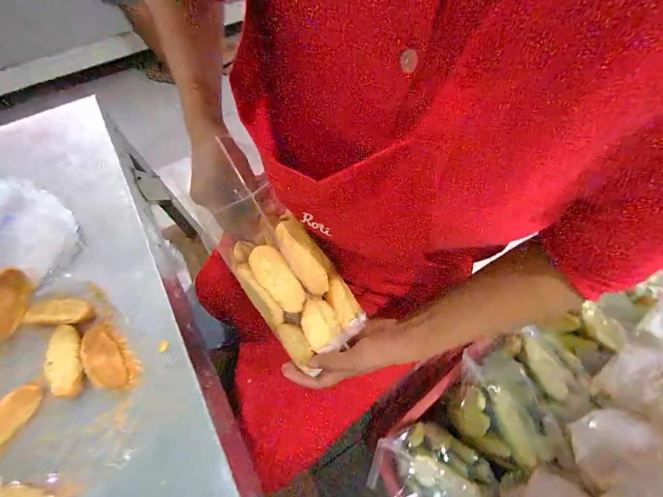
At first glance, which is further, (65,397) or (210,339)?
(210,339)

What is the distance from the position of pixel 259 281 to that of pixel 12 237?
42.5 centimetres

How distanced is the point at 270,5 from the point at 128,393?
535 millimetres

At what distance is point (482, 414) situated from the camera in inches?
16.34

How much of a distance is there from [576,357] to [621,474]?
0.178m

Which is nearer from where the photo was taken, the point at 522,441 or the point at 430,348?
the point at 430,348

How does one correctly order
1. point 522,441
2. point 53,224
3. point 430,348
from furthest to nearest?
point 53,224
point 522,441
point 430,348

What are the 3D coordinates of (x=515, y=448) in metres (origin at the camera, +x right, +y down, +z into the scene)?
(0.242, 0.264, 0.383)

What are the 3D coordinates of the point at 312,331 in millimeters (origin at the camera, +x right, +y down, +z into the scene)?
(-22, 96, 339)

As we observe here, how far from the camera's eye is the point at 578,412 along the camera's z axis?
39.8cm

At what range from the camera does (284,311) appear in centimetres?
33.0

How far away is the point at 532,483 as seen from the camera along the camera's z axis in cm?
35.3

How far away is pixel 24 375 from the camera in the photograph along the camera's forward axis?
1.297ft

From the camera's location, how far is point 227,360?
485mm

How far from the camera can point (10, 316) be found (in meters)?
0.393

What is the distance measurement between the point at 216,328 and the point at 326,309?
25.0 cm

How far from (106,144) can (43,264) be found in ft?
0.955

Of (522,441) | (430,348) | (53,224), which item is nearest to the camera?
(430,348)

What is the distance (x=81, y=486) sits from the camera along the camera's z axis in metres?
0.324

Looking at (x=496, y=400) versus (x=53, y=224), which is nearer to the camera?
(x=496, y=400)

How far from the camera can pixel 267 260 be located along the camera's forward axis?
1.005ft

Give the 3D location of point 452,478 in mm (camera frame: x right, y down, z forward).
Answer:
(162, 308, 389)

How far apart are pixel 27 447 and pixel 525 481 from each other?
1.939 ft
